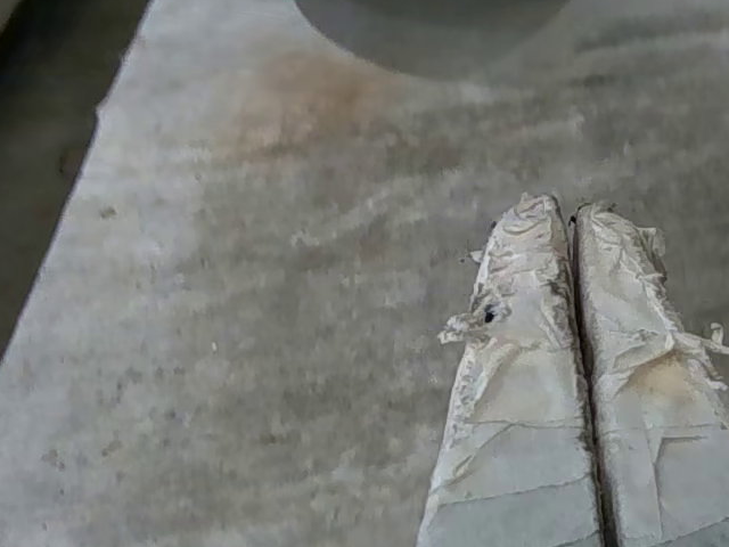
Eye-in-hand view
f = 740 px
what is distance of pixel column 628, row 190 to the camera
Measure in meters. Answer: 0.933
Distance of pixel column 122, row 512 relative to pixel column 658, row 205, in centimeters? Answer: 72.3
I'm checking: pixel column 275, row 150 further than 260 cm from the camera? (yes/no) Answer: no
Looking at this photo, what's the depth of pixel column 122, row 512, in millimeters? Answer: 838
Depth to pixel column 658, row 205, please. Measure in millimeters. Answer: 906
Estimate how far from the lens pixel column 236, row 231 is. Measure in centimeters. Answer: 106.6
